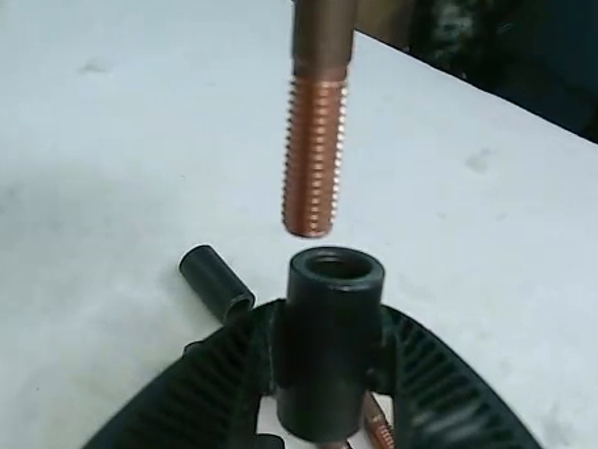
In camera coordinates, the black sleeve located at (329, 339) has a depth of 11.4 cm.
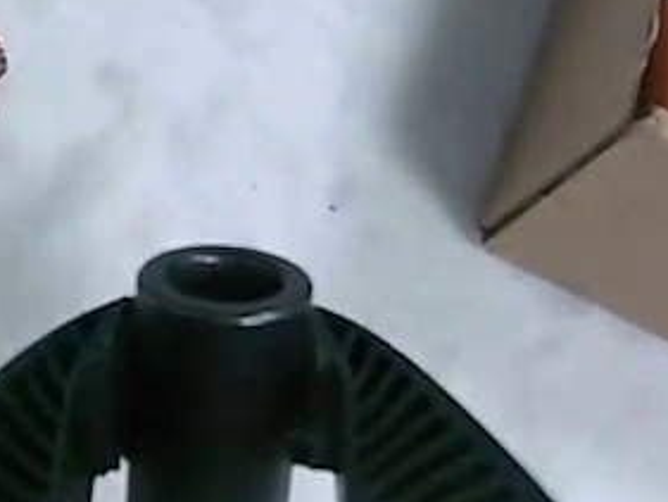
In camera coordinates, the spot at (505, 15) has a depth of 20.2 cm.
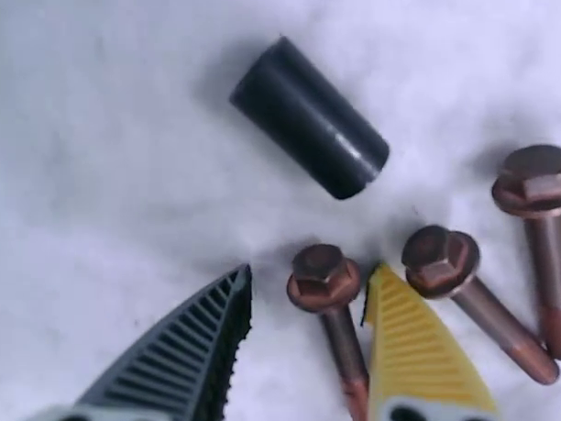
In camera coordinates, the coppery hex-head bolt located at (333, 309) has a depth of 10.6 cm.
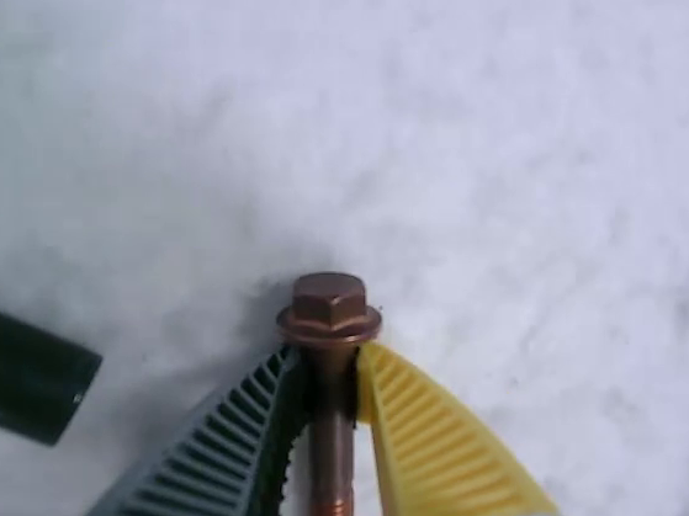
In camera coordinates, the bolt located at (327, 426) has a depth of 11.2 cm.
